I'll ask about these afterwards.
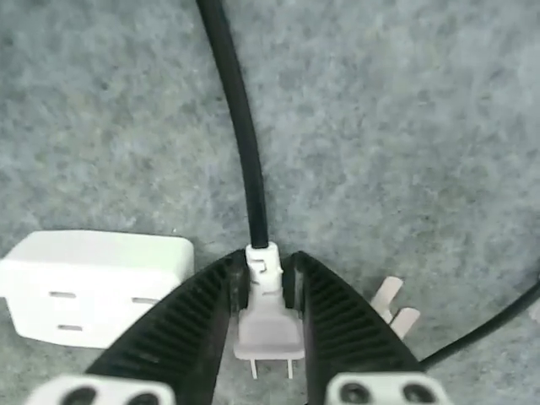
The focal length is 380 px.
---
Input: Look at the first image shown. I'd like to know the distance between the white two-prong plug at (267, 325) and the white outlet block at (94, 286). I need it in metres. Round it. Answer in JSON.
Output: {"result_m": 0.06}
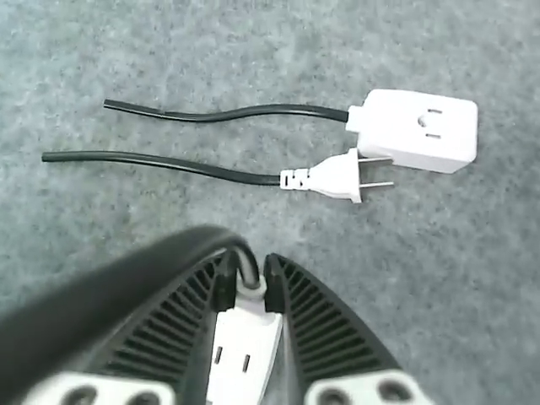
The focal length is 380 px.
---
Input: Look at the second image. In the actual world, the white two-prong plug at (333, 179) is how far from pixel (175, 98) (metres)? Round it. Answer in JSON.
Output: {"result_m": 0.10}
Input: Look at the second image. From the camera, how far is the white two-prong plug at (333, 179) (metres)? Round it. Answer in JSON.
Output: {"result_m": 0.18}
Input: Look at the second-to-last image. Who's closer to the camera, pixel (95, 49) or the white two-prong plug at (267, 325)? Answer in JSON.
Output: {"result": "pixel (95, 49)"}
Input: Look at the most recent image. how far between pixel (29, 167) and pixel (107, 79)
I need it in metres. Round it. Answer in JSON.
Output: {"result_m": 0.07}
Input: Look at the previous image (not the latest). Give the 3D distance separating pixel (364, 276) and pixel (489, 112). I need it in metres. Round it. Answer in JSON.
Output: {"result_m": 0.07}
